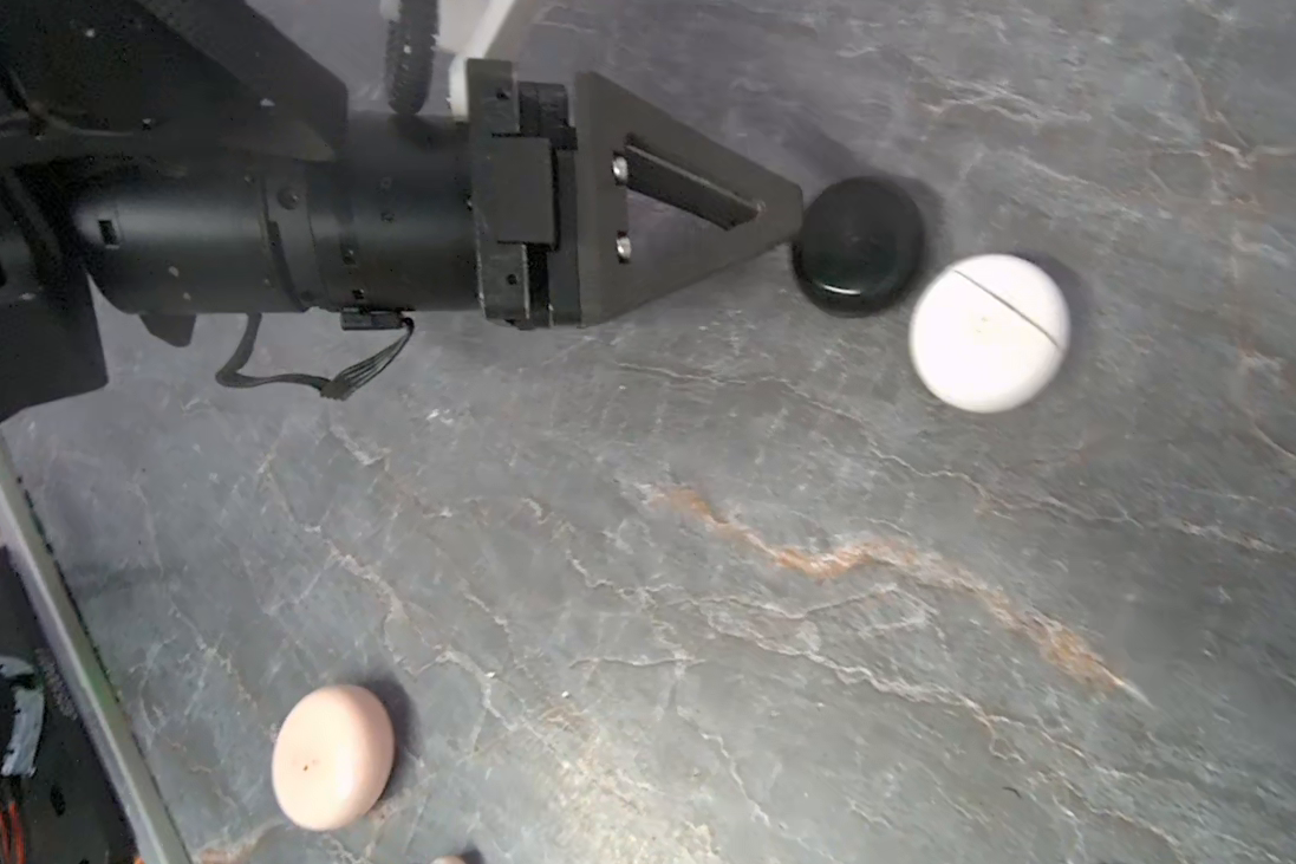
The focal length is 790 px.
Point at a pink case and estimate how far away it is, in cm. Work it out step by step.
Position in the image: (334, 757)
Endpoints: (272, 757), (399, 757)
Size in pixels = 399 - 272 = 127 px
Real size ≈ 4.8 cm
Depth = focal length * real size / size in pixels = 790 * 4.8 / 127 = 29.9 cm
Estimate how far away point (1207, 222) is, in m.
0.260
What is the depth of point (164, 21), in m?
0.160
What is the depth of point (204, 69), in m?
0.168
